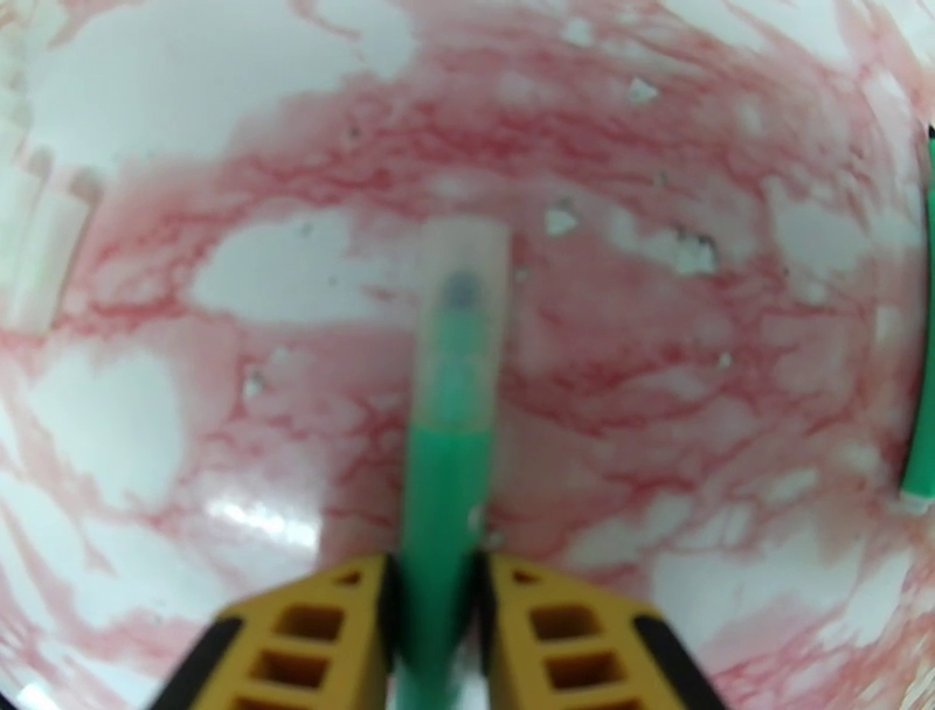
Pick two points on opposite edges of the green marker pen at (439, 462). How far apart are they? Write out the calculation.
Actual size ≈ 1.5 cm
Endpoints: (407, 460), (490, 467)
Size in pixels = √((490 - 407)² + (467 - 460)²) = 83 px
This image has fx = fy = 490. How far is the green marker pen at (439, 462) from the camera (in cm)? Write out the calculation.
Distance = focal length · actual size / size in pixels = 490 · 1.5 / 83 = 8.9 cm
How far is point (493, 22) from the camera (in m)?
0.090
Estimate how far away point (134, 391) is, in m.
0.096
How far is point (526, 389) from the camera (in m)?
0.092
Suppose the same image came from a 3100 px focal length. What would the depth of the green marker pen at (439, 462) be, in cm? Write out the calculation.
Distance = focal length · actual size / size in pixels = 3100 · 1.5 / 83 = 56.0 cm
